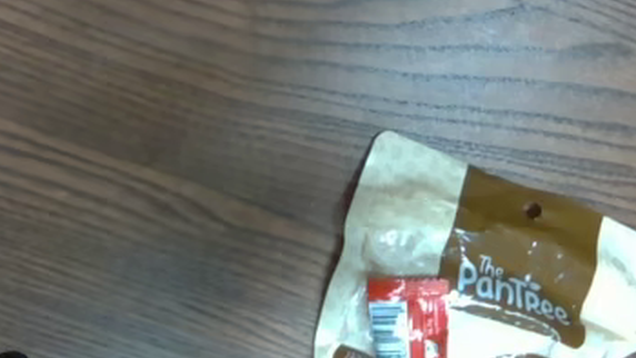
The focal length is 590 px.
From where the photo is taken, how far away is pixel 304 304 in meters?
0.274

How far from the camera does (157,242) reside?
26.8cm

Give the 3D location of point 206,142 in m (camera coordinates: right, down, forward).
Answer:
(-0.049, -0.016, 0.261)

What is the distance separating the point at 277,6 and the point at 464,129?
0.098 metres

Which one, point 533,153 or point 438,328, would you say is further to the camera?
point 533,153

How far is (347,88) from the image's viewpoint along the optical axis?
25.9cm

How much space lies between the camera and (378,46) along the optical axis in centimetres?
25.6

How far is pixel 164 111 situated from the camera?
0.850ft

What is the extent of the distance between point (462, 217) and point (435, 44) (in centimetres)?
7.6

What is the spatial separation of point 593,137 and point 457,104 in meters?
0.066

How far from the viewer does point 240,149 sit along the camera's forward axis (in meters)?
0.262

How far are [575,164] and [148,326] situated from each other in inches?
8.26

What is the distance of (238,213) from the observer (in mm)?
267

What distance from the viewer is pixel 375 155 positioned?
0.852ft

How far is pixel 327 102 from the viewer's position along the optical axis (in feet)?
0.851

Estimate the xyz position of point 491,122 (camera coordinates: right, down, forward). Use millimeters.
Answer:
(78, -25, 262)

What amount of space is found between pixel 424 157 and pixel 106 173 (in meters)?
0.140

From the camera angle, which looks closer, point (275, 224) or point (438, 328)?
point (438, 328)

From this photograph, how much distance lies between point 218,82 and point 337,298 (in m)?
0.108

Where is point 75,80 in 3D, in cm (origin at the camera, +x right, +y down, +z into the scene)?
(-10.4, -4.2, 25.6)

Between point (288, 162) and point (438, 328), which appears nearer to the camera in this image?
point (438, 328)
